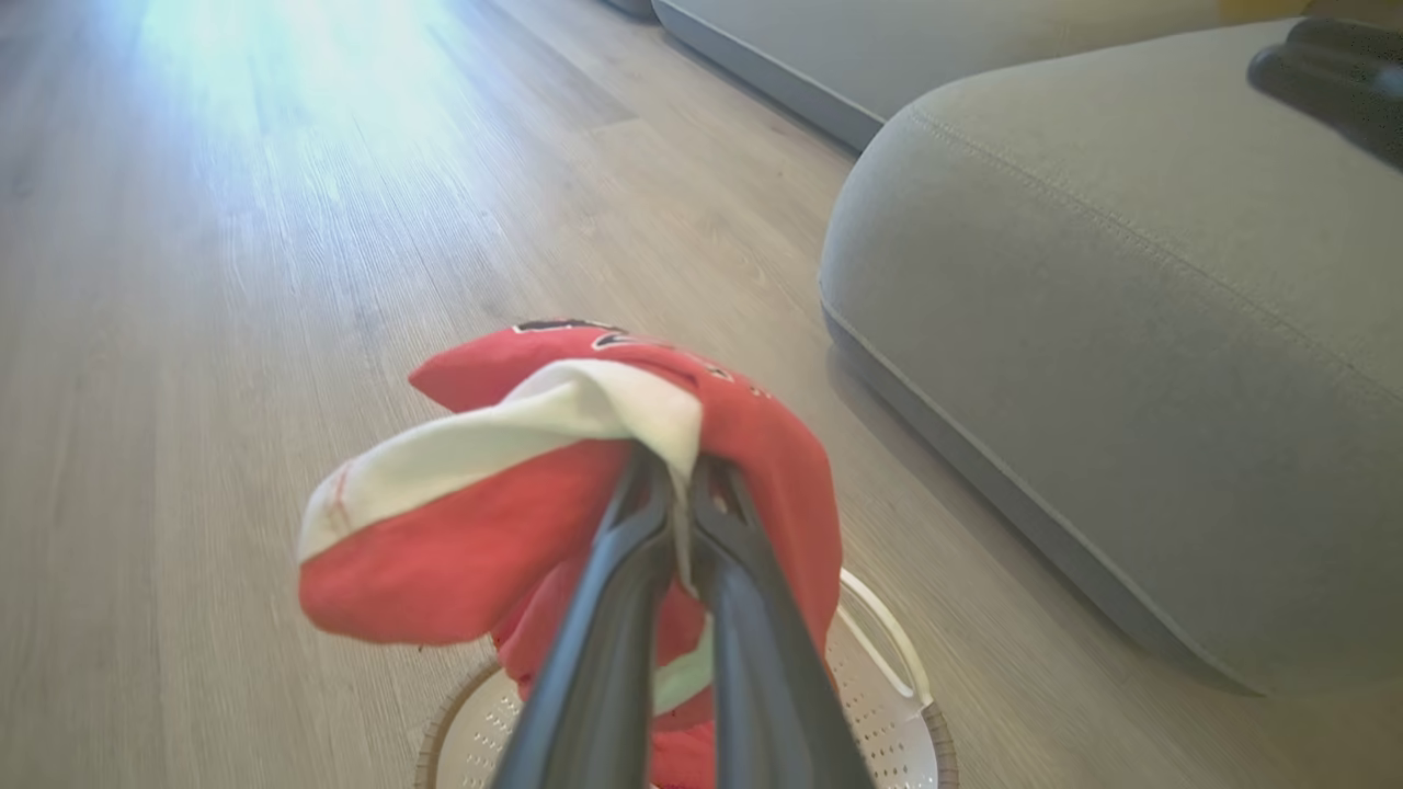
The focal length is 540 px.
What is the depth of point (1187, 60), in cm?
48.5
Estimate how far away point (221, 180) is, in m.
0.970
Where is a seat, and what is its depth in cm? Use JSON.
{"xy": [1096, 274], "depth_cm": 37.4}
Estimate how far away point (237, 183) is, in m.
0.963
